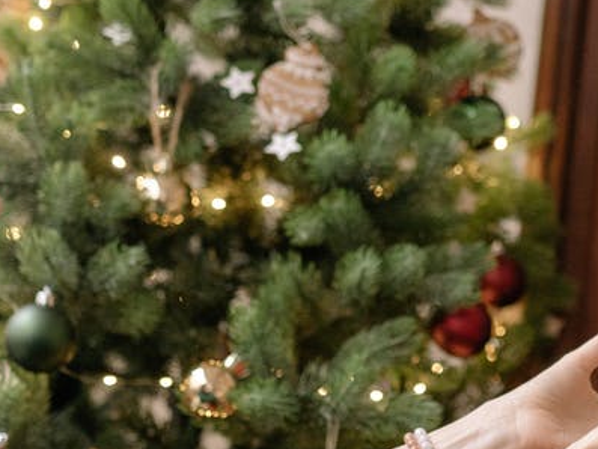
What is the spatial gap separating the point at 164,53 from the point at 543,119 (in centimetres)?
61

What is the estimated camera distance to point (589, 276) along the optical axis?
252 cm

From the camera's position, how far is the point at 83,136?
6.57 ft

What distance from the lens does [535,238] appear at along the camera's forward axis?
2.33 metres

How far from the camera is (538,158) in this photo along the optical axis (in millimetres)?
2562

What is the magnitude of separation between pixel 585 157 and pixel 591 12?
0.26 m

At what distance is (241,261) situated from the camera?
2.10 meters

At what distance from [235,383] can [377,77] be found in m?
0.46

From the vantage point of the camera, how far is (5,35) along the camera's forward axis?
81.9 inches

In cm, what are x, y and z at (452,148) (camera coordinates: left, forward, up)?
(-21, 197, 10)

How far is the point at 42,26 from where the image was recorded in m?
2.09

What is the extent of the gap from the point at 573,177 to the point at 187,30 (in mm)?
776

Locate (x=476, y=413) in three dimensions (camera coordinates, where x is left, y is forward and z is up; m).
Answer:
(-0.18, 1.42, -0.19)

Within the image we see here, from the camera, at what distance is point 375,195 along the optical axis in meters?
2.00

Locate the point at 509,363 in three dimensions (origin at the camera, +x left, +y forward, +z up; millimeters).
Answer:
(-317, 2147, -209)

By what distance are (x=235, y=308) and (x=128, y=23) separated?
418 mm

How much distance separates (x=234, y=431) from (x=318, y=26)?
838 mm

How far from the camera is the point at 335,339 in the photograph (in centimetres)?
202
